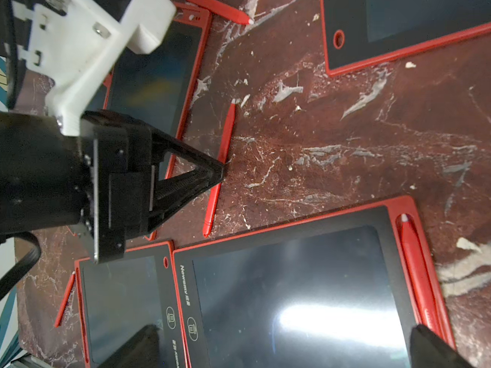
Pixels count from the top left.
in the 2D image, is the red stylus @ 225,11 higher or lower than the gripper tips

Higher.

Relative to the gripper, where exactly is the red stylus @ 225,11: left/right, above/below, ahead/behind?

Left: 51 millimeters; up: 122 millimeters; forward: 197 millimeters.

